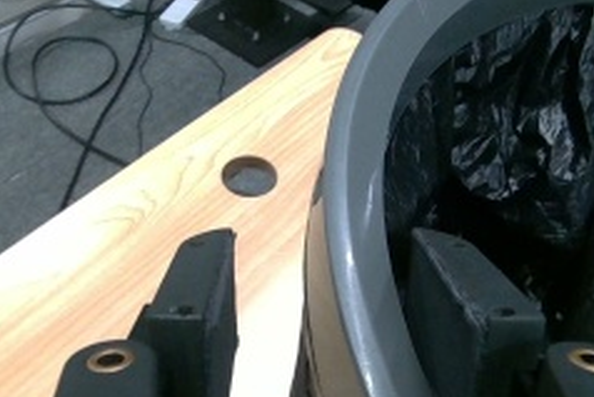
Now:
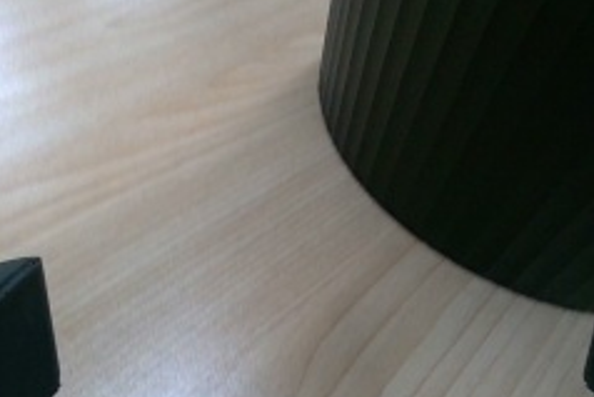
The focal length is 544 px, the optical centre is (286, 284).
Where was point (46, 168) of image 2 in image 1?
out of view
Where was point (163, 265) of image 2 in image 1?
out of view
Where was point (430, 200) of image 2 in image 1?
out of view
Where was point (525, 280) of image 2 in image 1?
out of view
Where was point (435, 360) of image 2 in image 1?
out of view
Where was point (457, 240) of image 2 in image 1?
out of view
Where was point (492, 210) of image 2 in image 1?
out of view
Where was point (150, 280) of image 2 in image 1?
out of view
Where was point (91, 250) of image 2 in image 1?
out of view
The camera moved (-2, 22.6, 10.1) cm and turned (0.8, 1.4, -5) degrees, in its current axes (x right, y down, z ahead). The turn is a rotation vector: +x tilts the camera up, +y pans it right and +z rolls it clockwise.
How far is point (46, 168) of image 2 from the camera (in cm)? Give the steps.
Same point in image 1: out of view, so can't triangulate
Depth by eye ≈ 18.2 cm
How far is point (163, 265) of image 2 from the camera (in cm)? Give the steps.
Same point in image 1: out of view, so can't triangulate
Depth by eye ≈ 16.7 cm
